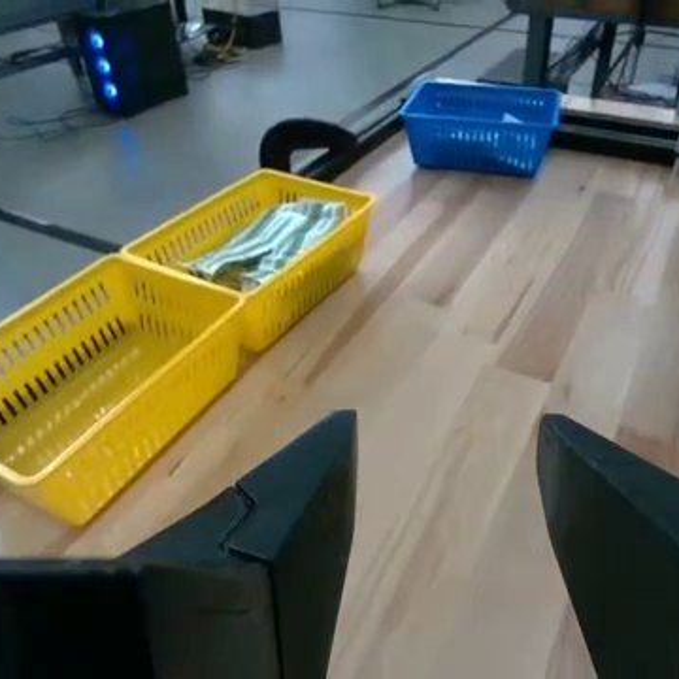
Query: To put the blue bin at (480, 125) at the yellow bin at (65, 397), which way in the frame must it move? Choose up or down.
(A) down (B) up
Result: (A) down
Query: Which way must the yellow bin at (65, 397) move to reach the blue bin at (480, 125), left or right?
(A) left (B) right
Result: (B) right
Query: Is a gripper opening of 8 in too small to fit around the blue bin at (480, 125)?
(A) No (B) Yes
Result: (A) No
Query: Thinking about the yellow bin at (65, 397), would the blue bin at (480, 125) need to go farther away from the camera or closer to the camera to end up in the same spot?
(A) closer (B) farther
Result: (A) closer
